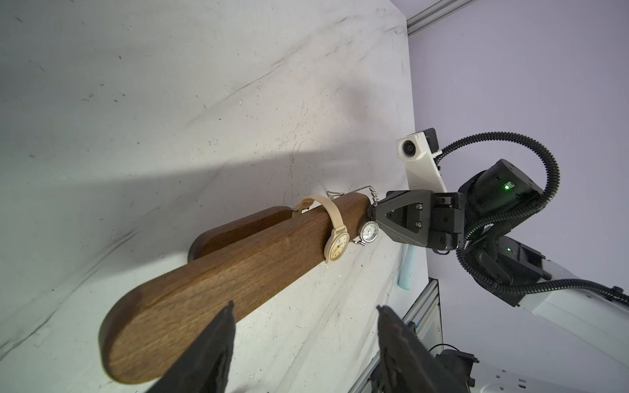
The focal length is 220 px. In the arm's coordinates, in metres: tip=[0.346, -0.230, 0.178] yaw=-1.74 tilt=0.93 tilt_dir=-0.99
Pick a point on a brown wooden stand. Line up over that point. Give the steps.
Brown wooden stand: pixel (245, 268)
Going straight down, the gripper lands at: (233, 284)
Error right in the image ≈ 0.009 m
Error up in the image ≈ 0.009 m
Image right, in the arm's axes = (cos(yaw), sin(yaw)) = (cos(-1.74), sin(-1.74)) = (-0.168, -0.986)
Image up, in the arm's axes = (-sin(yaw), cos(yaw)) = (0.986, -0.168)
Move = error right × image right + error up × image up = 0.009 × (-0.168, -0.986) + 0.009 × (0.986, -0.168) = (0.007, -0.010) m
Goal = tip + move = (0.346, -0.230) + (0.007, -0.010) = (0.353, -0.240) m
Distance to move = √(0.007² + (-0.010)²) = 0.012 m
Lined up already (within 0.02 m)? 0.012 < 0.02, so yes
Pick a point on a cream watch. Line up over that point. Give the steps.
Cream watch: pixel (337, 243)
Going straight down, the gripper lands at: (233, 284)
Error right in the image ≈ 0.103 m
Error up in the image ≈ 0.018 m
Image right, in the arm's axes = (cos(yaw), sin(yaw)) = (cos(-1.74), sin(-1.74)) = (-0.168, -0.986)
Image up, in the arm's axes = (-sin(yaw), cos(yaw)) = (0.986, -0.168)
Move = error right × image right + error up × image up = 0.103 × (-0.168, -0.986) + 0.018 × (0.986, -0.168) = (0.000, -0.105) m
Goal = tip + move = (0.346, -0.230) + (0.000, -0.105) = (0.346, -0.335) m
Distance to move = √(0.000² + (-0.105)²) = 0.105 m
Lined up already (within 0.02 m)? 0.105 ≥ 0.02, so no
